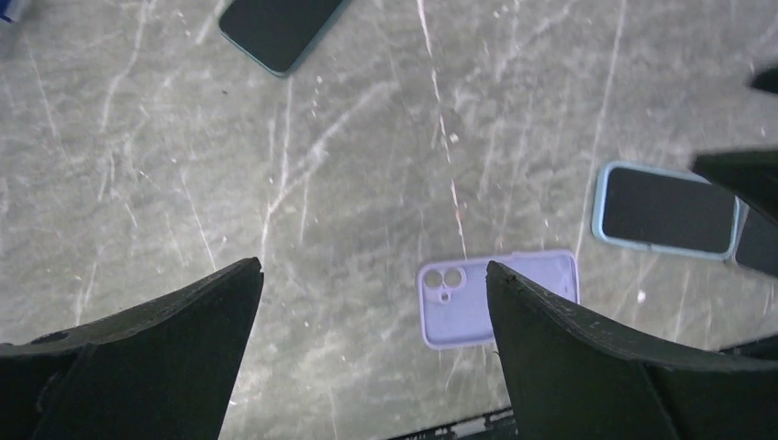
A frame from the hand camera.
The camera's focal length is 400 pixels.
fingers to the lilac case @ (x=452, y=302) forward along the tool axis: 9 cm
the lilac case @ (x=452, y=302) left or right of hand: right
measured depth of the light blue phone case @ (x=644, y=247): 38 cm
